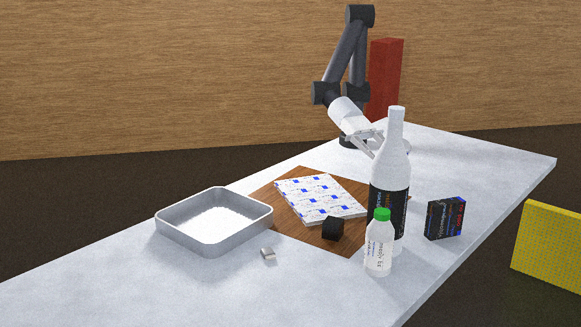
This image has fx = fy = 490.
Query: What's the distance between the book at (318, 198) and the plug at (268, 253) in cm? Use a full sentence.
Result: The distance separating the book at (318, 198) and the plug at (268, 253) is roughly 26.1 centimeters.
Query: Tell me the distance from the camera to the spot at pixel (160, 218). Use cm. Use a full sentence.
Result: Looking through the camera, the spot at pixel (160, 218) is about 107.2 centimeters away.
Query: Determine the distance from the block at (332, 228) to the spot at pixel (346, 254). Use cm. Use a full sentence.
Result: The vector from the block at (332, 228) to the spot at pixel (346, 254) has a length of 6.4 centimeters.
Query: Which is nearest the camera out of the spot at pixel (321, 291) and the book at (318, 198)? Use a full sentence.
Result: Looking at the spot at pixel (321, 291) and the book at (318, 198), what sits nearer the lens is the spot at pixel (321, 291).
